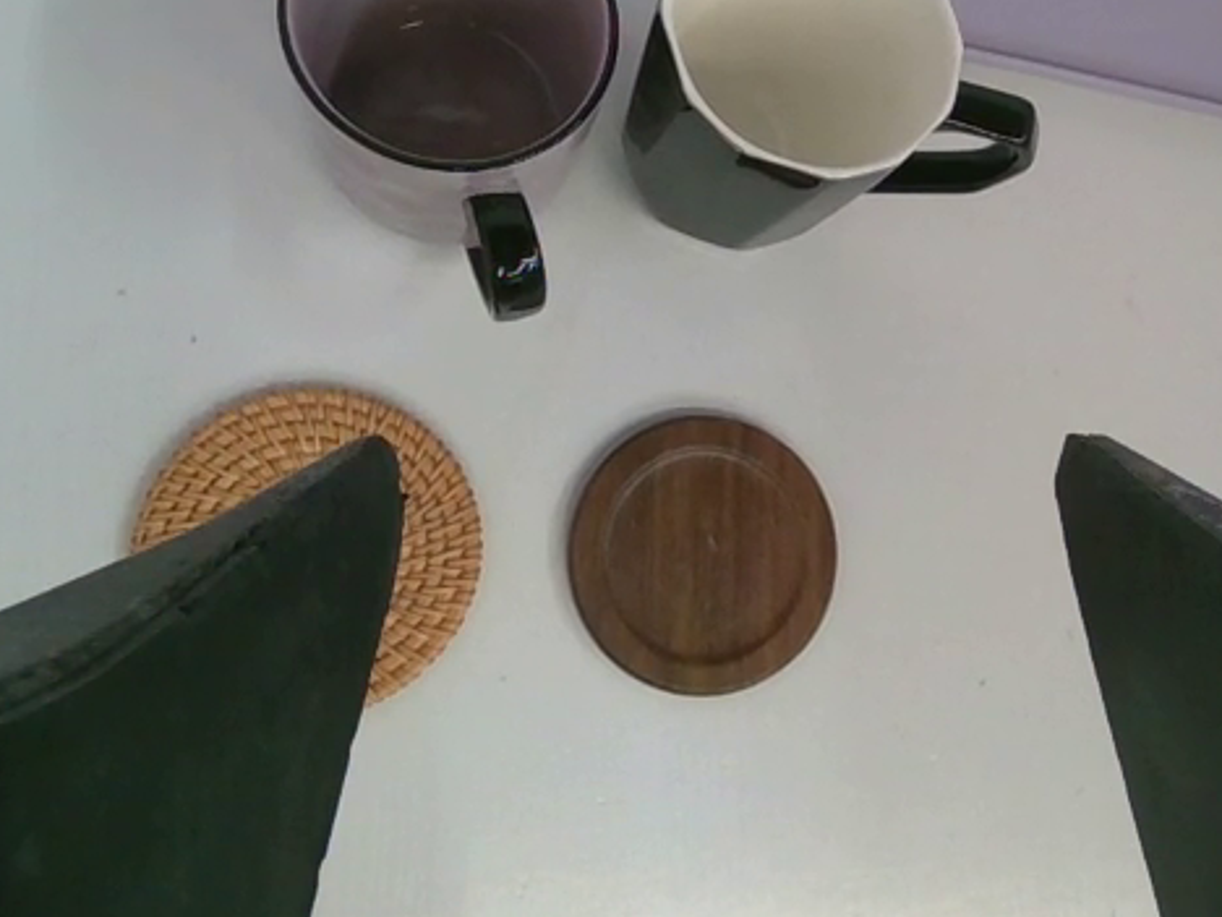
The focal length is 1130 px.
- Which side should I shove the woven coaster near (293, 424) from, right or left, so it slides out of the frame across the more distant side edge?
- Left
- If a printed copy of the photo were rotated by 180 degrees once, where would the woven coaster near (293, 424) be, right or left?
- Right
